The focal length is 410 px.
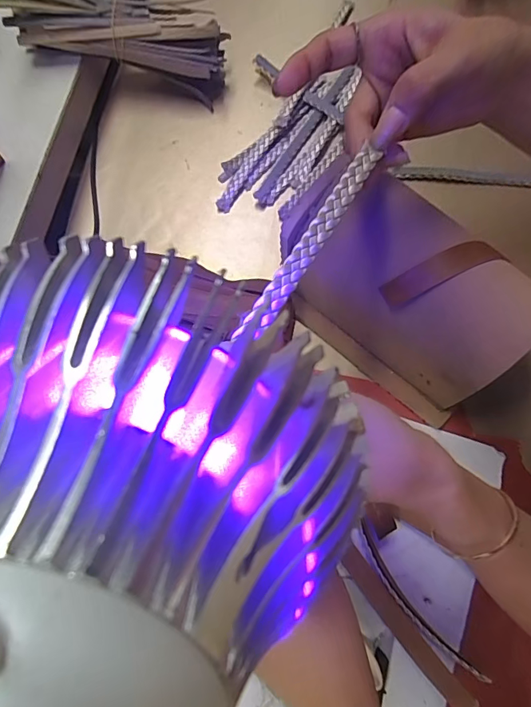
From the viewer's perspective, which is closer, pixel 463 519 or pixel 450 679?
pixel 463 519

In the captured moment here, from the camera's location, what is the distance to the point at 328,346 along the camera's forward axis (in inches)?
16.05

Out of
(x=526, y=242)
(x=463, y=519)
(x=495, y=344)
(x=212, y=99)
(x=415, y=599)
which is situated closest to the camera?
(x=463, y=519)

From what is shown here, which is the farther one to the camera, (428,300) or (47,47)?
(47,47)

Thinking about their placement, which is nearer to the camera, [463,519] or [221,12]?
[463,519]

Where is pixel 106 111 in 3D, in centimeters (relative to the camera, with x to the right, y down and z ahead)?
(-18.3, -27.2, 49.6)

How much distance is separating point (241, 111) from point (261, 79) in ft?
0.13

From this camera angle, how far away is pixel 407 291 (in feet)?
1.05

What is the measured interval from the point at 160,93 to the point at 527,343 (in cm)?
46.1

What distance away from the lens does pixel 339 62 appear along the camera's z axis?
0.26 m

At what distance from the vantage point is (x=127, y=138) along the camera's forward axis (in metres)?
0.47

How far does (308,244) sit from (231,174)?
272 mm

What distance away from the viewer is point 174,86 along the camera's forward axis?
18.89 inches

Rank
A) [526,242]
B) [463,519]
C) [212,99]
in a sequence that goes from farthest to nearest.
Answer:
[212,99] → [526,242] → [463,519]

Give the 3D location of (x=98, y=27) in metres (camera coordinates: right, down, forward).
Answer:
(-0.164, -0.315, 0.433)

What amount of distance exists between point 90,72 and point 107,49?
3.4 centimetres

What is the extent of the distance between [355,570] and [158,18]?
1.858ft

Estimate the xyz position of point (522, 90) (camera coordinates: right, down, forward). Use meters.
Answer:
(0.166, -0.167, 0.289)

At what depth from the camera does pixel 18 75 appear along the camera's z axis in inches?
18.32

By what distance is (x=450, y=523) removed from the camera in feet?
0.67

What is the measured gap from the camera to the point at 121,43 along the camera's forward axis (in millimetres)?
441

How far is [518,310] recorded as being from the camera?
11.74 inches

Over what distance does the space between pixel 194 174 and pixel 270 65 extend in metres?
0.14
